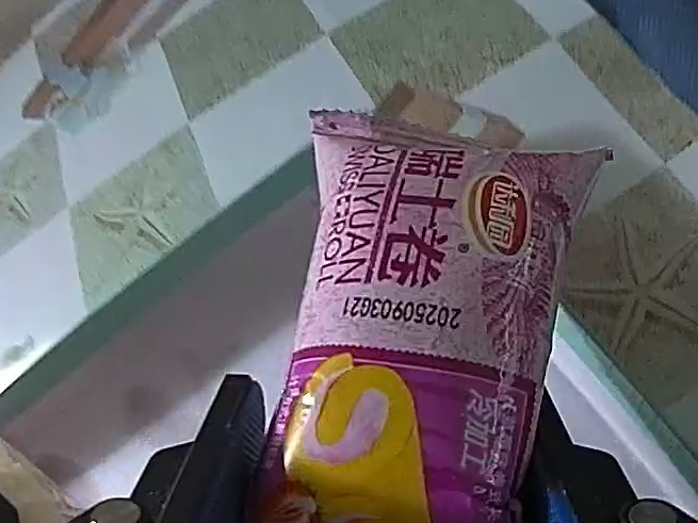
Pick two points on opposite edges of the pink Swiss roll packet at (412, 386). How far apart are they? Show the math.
Actual size ≈ 4.2 cm
Edge pixels: (290, 366), (541, 408)
Size in the image = √((541 - 290)² + (408 - 366)²) = 254 px
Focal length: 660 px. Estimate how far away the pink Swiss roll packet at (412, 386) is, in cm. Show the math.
Distance from the camera = focal length × actual size / size in the image = 660 × 4.2 / 254 = 10.9 cm
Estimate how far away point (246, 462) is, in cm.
10.3
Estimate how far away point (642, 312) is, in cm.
17.2
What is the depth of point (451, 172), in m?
0.118
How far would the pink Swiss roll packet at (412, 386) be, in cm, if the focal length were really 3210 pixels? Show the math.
Distance from the camera = focal length × actual size / size in the image = 3210 × 4.2 / 254 = 53.1 cm
